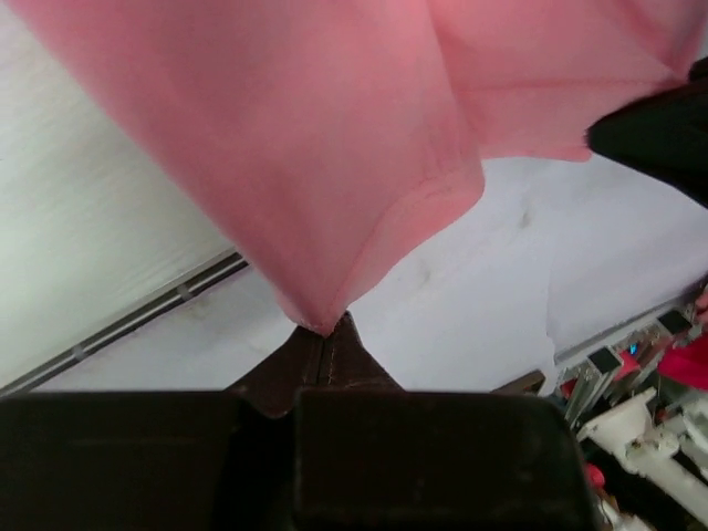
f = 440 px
The photo places the spot at (413, 91) at a depth of 13.5 cm.
From where the picture was taken, the spot at (398, 347) is about 31.3 cm away.
Measured from the camera, the spot at (142, 103) is 11.3 cm away.
In camera coordinates, the spot at (267, 143) has a depth of 13.2 cm.
For the spot at (431, 279) versus the spot at (634, 99), closer to the camera is the spot at (634, 99).
The camera's distance to the spot at (173, 85) comes out to 11.2 cm.
Straight-line distance, the spot at (267, 143) to the spot at (142, 103): 3.5 cm.
